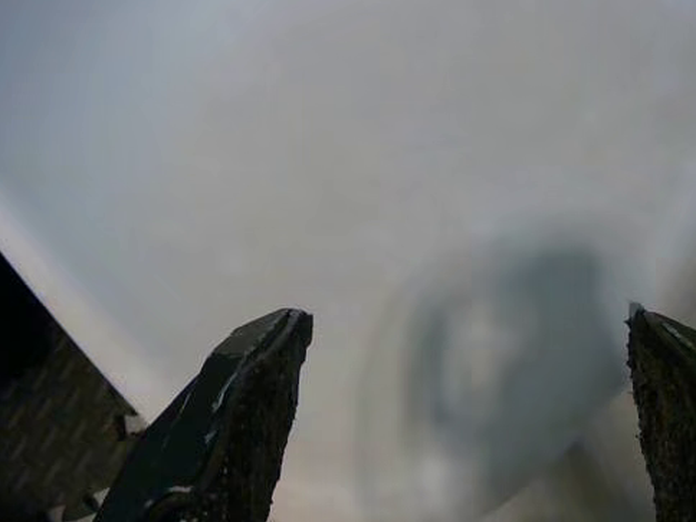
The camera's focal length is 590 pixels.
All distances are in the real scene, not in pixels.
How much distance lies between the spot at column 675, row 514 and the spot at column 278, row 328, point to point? 0.070 m
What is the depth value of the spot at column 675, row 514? 0.088 m
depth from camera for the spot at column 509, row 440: 0.288 m
